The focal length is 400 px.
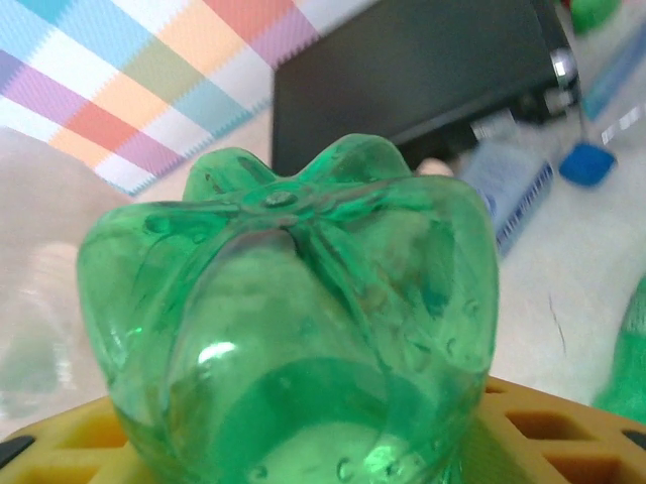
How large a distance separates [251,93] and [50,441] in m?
0.63

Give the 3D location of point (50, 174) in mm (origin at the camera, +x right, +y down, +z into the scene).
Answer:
(-151, -39, 222)

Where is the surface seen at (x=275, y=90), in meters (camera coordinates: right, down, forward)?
(-0.054, -0.190, 0.490)

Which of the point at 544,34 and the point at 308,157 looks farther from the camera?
the point at 308,157

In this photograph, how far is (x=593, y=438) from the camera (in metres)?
0.06

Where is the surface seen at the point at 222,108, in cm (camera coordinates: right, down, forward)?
(-15.7, -22.2, 64.8)

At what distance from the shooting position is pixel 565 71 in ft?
0.94

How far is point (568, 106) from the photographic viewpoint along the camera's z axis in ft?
1.02

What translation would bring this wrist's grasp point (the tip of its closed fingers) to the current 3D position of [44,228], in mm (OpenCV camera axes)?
(-142, -43, 109)

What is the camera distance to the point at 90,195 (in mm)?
238

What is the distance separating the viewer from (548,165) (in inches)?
11.19

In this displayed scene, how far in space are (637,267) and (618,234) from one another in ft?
0.09

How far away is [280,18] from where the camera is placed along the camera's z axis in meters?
0.52

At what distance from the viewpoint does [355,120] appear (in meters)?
0.39

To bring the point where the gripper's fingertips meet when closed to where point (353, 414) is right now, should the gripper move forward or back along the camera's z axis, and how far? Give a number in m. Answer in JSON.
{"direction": "back", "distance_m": 0.034}

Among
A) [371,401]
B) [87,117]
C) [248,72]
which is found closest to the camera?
[371,401]

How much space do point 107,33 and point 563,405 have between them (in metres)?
0.64

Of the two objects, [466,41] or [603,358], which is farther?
[466,41]

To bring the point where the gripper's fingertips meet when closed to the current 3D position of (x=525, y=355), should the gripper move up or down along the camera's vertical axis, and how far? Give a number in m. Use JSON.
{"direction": "down", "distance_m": 0.049}

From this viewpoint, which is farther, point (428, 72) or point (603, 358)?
point (428, 72)

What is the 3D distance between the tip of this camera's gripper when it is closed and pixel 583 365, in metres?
0.26

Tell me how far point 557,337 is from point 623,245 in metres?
0.08

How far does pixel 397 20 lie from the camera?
0.40 m

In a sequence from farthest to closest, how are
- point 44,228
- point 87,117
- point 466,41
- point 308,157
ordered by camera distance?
1. point 87,117
2. point 308,157
3. point 466,41
4. point 44,228

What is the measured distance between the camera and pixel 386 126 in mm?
363

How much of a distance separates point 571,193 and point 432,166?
11.3 cm
